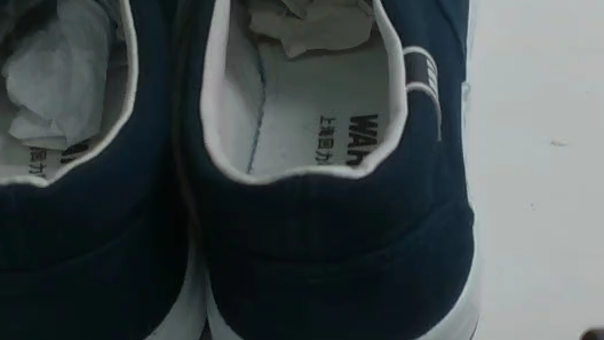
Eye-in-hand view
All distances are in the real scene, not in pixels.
| the spot at (x=554, y=163) to the spot at (x=195, y=78) straight line | 11.8 cm |
| the spot at (x=402, y=12) to the spot at (x=555, y=112) straight line | 7.6 cm |
| the spot at (x=342, y=236) to the spot at (x=21, y=21) straight line | 15.3 cm |
| farther one between the spot at (x=402, y=12) and the spot at (x=555, y=112) | the spot at (x=555, y=112) |
| farther target (the spot at (x=21, y=21), the spot at (x=342, y=236)) | the spot at (x=21, y=21) |
| camera depth of the spot at (x=62, y=66) | 31.5 cm |
| the spot at (x=195, y=78) distance to camera | 26.2 cm |
| measured depth of the spot at (x=554, y=163) | 31.4 cm |
